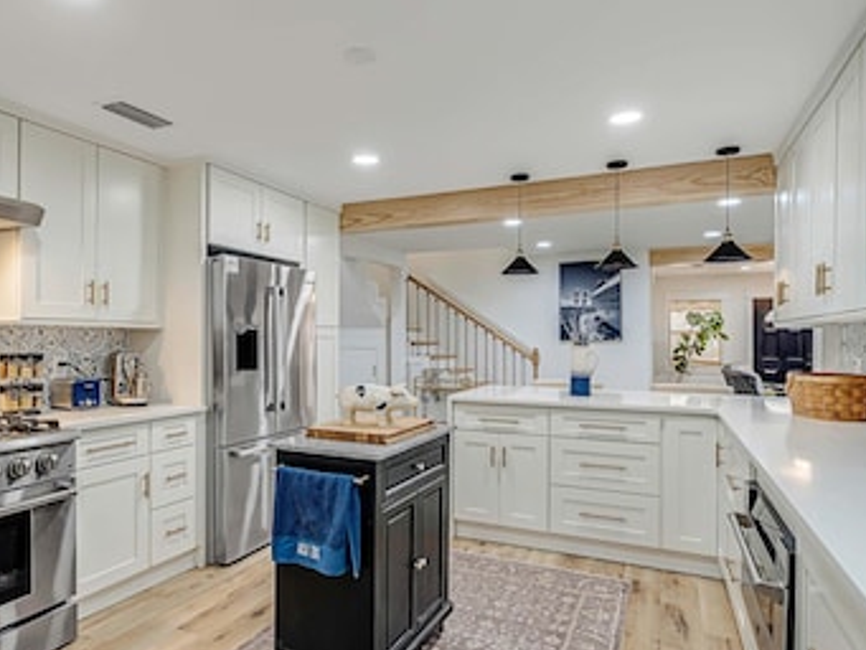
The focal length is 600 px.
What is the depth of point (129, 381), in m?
3.553
